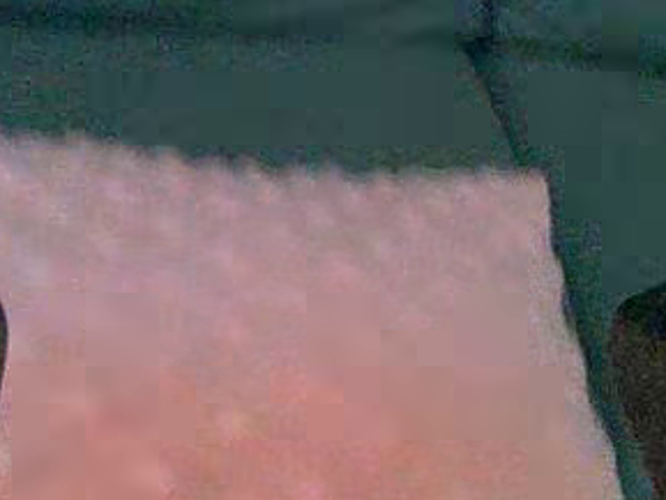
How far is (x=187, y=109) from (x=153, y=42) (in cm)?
5.1

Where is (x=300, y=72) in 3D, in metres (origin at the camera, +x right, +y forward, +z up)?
(-0.015, 0.418, 0.080)

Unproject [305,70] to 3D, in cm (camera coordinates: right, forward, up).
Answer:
(-1.3, 42.0, 8.1)

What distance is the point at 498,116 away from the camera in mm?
450

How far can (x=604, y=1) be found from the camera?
0.503 meters

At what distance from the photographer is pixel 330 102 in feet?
1.332

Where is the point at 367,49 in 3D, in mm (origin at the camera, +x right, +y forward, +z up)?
(16, 450, 96)

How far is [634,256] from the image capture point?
1.269 feet

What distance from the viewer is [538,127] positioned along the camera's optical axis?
0.455 metres

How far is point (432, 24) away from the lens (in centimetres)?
49.6

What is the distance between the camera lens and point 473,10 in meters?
0.504

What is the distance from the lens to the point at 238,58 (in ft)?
1.354

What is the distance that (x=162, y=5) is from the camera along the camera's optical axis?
1.423 ft
